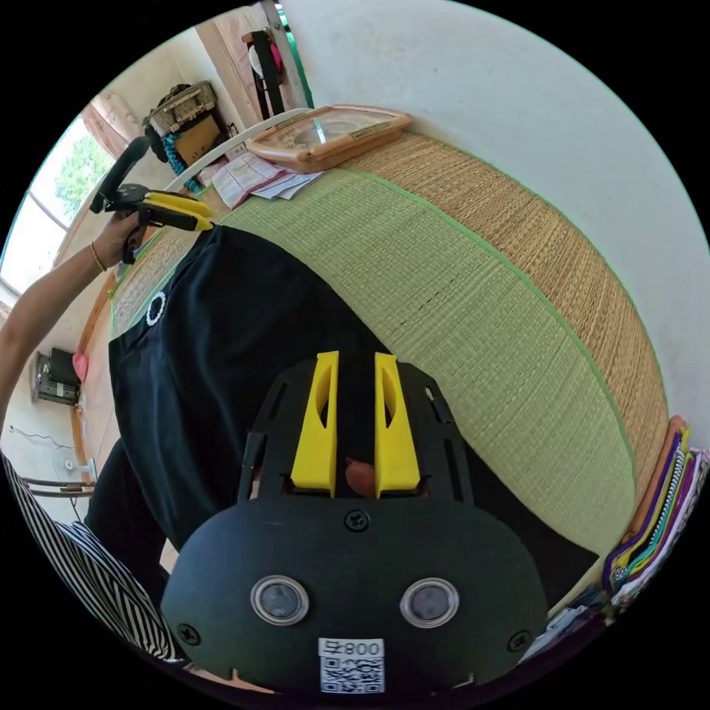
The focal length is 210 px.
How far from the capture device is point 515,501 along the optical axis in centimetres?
18.4

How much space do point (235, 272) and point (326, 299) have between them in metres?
0.168

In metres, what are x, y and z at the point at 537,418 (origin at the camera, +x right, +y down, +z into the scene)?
(0.233, 0.072, 0.201)

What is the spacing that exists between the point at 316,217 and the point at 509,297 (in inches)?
13.03

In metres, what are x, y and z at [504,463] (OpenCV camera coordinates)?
(0.180, 0.123, 0.198)

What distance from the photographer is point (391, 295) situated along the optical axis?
0.838ft

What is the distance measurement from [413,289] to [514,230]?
242 millimetres

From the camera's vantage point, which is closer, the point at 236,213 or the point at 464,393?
the point at 464,393

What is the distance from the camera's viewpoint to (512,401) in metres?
0.211

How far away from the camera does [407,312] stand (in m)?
0.248

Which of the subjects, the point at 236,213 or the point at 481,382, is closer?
the point at 481,382

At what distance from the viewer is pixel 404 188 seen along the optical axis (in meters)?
0.294

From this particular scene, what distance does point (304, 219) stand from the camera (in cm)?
30.3

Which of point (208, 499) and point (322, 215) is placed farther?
point (322, 215)

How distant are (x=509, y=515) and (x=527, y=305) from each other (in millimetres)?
288

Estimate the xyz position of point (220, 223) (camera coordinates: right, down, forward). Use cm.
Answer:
(-30.8, -31.2, 33.9)

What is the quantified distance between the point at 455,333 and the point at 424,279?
0.084 meters

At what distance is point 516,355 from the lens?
22.0 cm

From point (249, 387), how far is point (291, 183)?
422 millimetres

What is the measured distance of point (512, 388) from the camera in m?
0.214

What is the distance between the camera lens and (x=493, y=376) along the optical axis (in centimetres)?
22.0
